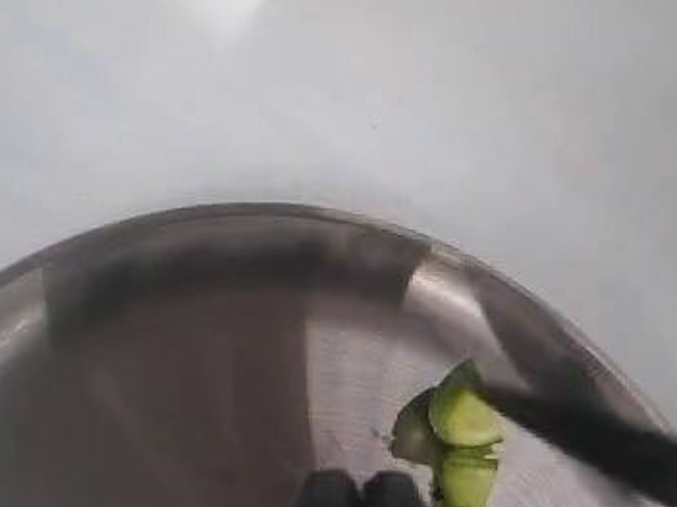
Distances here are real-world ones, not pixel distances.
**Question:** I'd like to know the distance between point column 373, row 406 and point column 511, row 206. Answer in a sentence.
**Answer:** A straight line from point column 373, row 406 to point column 511, row 206 would be 102 millimeters long.

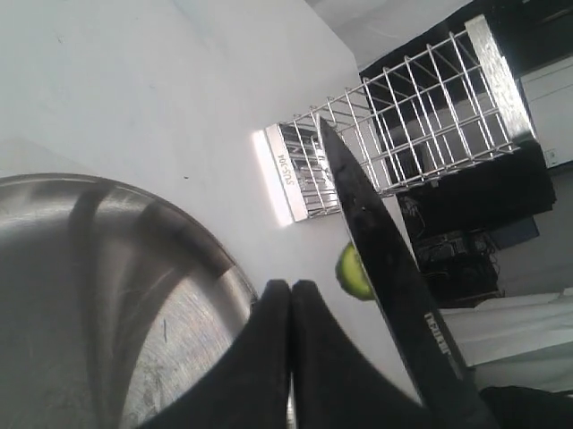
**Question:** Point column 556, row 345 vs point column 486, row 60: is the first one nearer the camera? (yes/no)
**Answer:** No.

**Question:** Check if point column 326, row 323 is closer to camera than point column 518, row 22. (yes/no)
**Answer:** Yes.

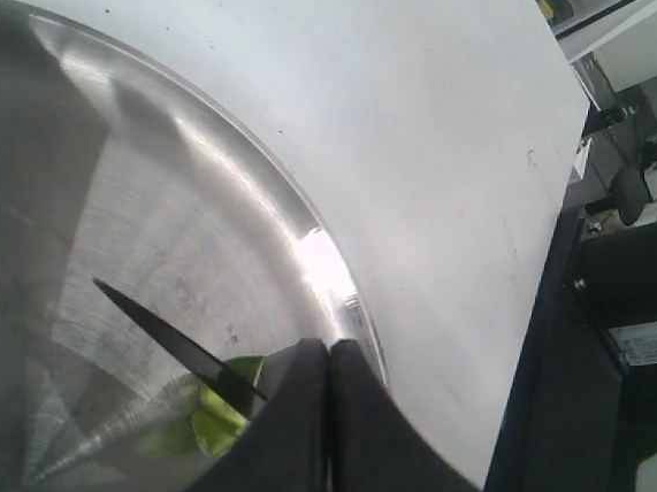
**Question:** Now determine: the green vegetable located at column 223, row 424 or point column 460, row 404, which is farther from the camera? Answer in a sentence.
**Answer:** Of the pair the green vegetable located at column 223, row 424 and point column 460, row 404, the one farther out is point column 460, row 404.

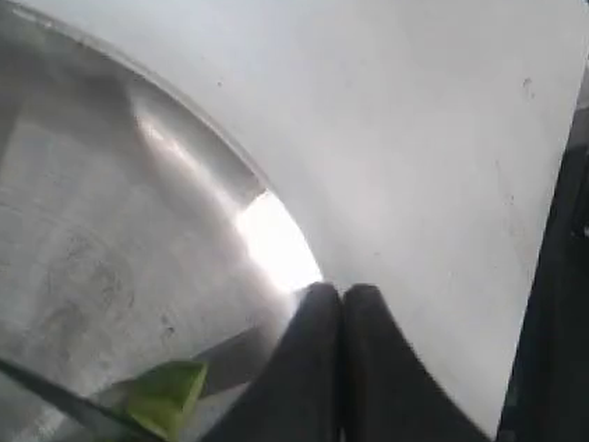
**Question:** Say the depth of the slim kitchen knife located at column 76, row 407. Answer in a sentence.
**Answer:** The camera sees the slim kitchen knife located at column 76, row 407 at a depth of 187 millimeters.

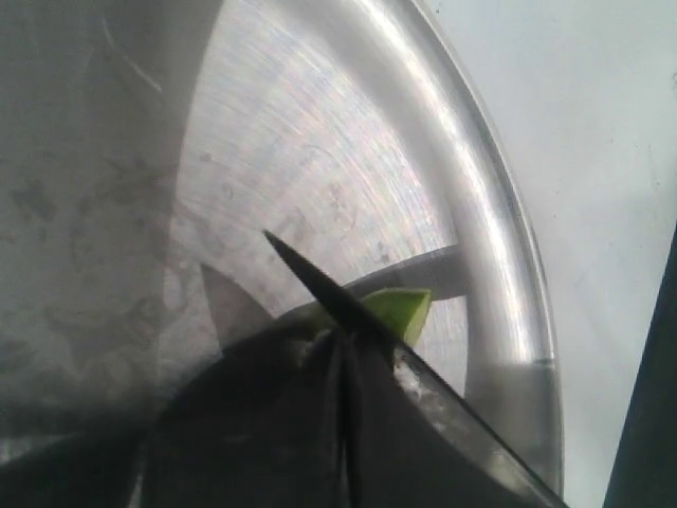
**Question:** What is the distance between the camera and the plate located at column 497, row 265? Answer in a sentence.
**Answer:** From the viewpoint of this photo, the plate located at column 497, row 265 is 180 millimeters away.

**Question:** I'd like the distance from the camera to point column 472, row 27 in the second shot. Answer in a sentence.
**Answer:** Point column 472, row 27 in the second shot lies at roughly 329 millimeters from the camera.

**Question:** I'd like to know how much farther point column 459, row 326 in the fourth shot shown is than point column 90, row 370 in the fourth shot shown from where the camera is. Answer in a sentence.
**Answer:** Point column 459, row 326 in the fourth shot shown is more remote from the camera than point column 90, row 370 in the fourth shot shown by 121 millimeters.

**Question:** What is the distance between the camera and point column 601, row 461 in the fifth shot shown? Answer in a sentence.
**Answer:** Point column 601, row 461 in the fifth shot shown has a depth from the camera of 215 millimeters.

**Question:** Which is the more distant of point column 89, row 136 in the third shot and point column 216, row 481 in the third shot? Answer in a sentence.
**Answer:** Out of point column 89, row 136 in the third shot and point column 216, row 481 in the third shot, the one further from the camera is point column 89, row 136 in the third shot.

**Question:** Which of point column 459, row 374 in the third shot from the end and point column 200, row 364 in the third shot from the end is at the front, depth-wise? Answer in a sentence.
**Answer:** Between point column 459, row 374 in the third shot from the end and point column 200, row 364 in the third shot from the end, the one that comes first in depth is point column 200, row 364 in the third shot from the end.

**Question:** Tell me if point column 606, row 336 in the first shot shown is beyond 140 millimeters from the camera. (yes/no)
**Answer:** Yes.

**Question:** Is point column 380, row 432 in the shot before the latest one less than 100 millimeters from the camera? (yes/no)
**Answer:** Yes.

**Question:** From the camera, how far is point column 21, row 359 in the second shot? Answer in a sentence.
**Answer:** From where the picture was taken, point column 21, row 359 in the second shot is about 175 millimeters away.

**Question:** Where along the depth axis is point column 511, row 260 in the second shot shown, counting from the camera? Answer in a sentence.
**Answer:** The photo places point column 511, row 260 in the second shot shown at a depth of 3325 millimeters.

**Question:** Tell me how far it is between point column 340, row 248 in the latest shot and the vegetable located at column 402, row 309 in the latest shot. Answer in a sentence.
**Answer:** distance from point column 340, row 248 in the latest shot to the vegetable located at column 402, row 309 in the latest shot is roughly 23 millimeters

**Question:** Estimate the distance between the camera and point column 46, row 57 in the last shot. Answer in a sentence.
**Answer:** Point column 46, row 57 in the last shot lies at roughly 96 millimeters from the camera.

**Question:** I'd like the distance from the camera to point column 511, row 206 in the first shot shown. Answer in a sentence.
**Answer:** The depth of point column 511, row 206 in the first shot shown is 311 millimeters.

